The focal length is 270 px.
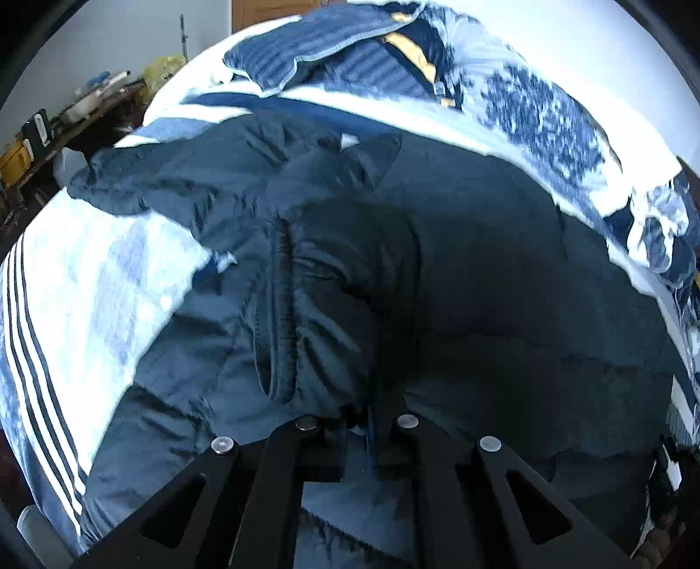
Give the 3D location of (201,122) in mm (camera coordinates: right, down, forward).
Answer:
(-294, -352, 382)

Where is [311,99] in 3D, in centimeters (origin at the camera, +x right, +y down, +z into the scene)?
(-8.2, -41.7, 43.9)

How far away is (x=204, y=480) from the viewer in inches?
1.98

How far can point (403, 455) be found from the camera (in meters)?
0.066

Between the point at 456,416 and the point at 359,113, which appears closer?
the point at 456,416

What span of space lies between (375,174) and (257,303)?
143 millimetres

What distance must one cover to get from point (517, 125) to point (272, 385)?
68.0 centimetres

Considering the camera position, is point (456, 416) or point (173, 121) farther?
point (173, 121)

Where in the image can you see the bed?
(101, 280)

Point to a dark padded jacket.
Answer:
(460, 272)

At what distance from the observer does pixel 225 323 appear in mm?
141

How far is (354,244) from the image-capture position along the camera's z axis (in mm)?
137

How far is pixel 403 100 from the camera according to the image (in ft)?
1.591

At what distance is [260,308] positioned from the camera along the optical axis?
130 mm

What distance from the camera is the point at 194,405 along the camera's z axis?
12.7 centimetres

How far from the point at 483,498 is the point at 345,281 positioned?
0.350ft

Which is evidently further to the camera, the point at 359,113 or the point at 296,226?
the point at 359,113

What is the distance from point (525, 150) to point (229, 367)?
0.692 m

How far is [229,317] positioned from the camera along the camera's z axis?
5.55 inches
